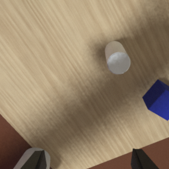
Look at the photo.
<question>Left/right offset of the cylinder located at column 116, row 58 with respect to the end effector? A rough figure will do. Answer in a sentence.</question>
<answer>Centering the tool tip on the cylinder located at column 116, row 58 calls for a sideways translation of 0.04 meters right.</answer>
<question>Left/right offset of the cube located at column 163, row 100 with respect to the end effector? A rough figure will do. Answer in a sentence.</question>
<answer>Centering the tool tip on the cube located at column 163, row 100 calls for a sideways translation of 0.12 meters right.</answer>
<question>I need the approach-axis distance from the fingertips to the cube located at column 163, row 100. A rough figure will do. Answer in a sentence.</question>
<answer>The cube located at column 163, row 100 lies ahead of the gripper tips, along the gripper axis, by 0.15 meters.</answer>
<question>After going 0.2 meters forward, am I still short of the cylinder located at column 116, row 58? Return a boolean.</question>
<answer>False</answer>
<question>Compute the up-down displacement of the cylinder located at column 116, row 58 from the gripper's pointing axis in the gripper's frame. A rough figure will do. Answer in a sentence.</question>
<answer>To line the gripper up with the cylinder located at column 116, row 58 in its own frame, it must move 0.03 meters up.</answer>
